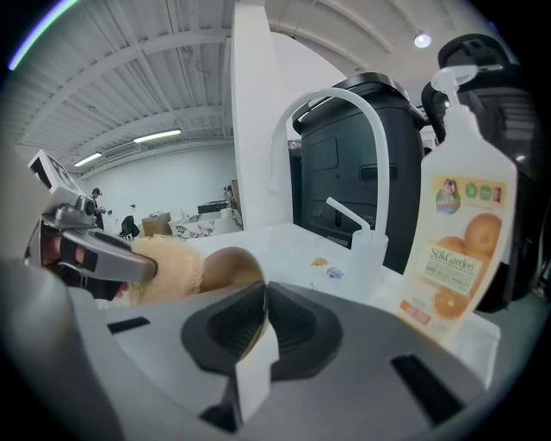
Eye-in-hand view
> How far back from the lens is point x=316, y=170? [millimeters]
537 mm
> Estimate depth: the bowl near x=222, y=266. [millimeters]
142 mm
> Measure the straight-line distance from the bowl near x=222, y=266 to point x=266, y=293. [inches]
2.6 in
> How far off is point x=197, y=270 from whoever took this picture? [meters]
0.139 m
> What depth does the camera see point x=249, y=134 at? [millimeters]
514 mm
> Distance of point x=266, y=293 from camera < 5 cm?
no
